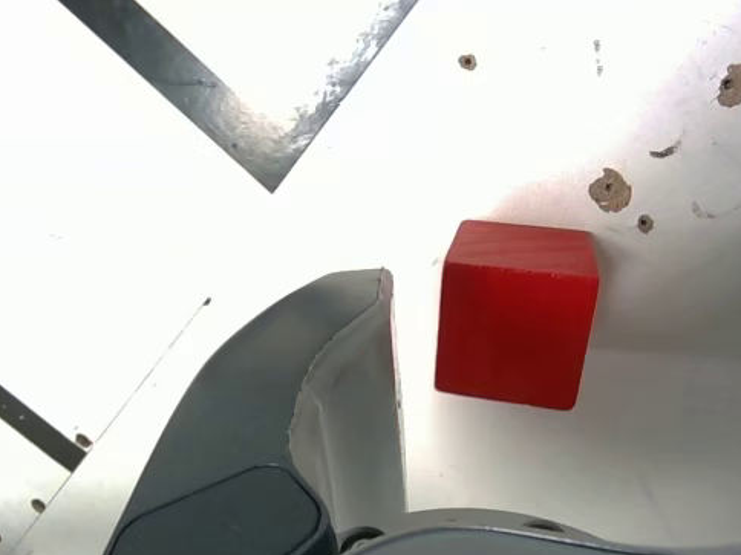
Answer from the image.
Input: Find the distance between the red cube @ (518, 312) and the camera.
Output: 16 centimetres.
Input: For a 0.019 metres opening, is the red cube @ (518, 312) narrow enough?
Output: No.
